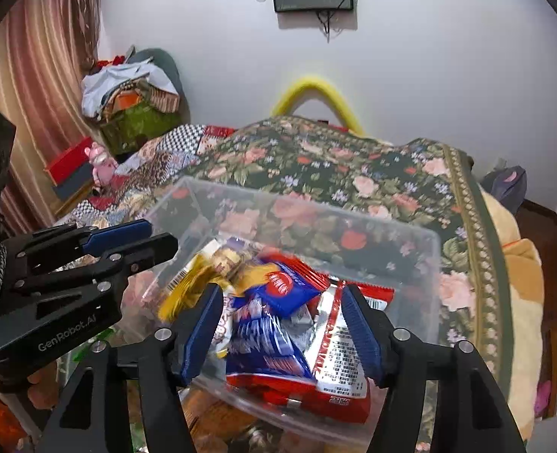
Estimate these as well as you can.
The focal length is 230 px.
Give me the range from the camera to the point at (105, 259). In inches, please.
3.8 in.

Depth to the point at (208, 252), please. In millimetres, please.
224 mm.

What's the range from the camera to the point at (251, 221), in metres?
0.236 m.

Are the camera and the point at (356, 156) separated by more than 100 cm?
No.

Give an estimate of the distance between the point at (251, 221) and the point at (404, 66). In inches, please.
48.0 in.

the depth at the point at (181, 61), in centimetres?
117.4 cm.

